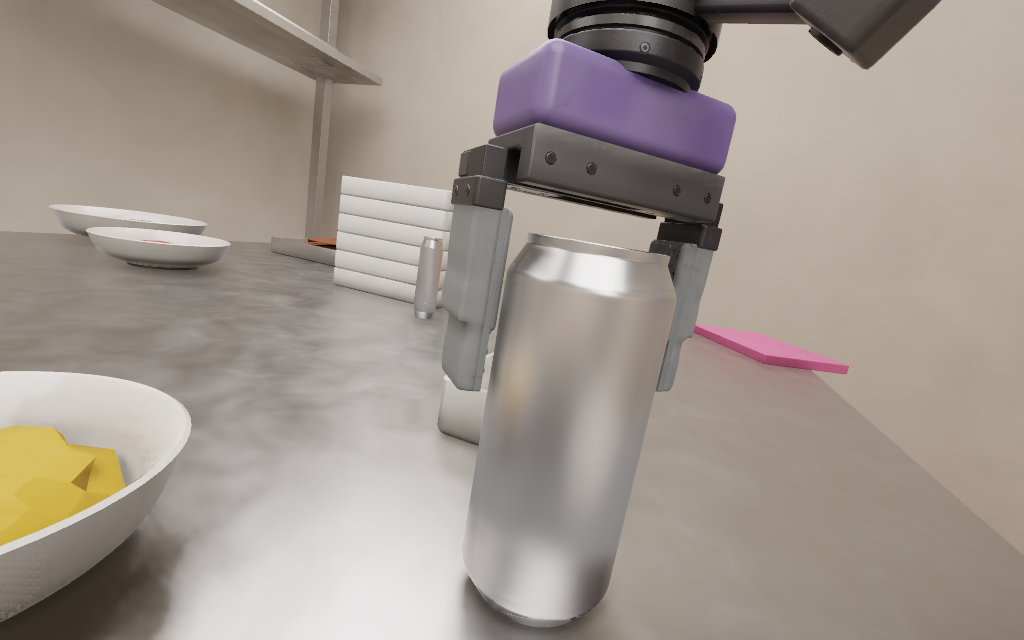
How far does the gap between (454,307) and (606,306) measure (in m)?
0.061

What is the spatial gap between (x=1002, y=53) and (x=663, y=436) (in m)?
1.779

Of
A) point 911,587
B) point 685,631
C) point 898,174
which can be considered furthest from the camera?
point 898,174

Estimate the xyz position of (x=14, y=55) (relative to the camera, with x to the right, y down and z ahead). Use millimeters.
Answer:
(-1320, -702, 1181)

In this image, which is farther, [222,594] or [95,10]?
[95,10]

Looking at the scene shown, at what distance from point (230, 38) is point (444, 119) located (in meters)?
0.801

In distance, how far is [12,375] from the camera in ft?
0.723

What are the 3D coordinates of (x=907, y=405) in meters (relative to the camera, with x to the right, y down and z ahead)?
(1.304, 0.282, 1.467)

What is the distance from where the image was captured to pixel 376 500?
0.251m

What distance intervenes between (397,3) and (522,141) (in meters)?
2.279

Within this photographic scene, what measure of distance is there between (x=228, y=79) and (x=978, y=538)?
225.1cm

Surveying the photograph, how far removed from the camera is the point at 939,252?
1389mm

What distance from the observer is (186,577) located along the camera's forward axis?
0.599ft

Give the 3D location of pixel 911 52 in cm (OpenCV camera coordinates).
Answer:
(121.7, -81.5, 135.5)

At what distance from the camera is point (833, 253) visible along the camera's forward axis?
1489mm

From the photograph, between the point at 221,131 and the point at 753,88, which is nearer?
the point at 753,88

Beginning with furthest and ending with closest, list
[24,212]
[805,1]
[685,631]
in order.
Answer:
[24,212] > [685,631] > [805,1]

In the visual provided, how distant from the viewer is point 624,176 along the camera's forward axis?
17.5 centimetres

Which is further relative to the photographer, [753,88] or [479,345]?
[753,88]

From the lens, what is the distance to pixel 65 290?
547mm

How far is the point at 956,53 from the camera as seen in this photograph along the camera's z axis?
1.319 metres

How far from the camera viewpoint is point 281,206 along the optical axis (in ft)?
6.686

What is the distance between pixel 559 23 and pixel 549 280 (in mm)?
108
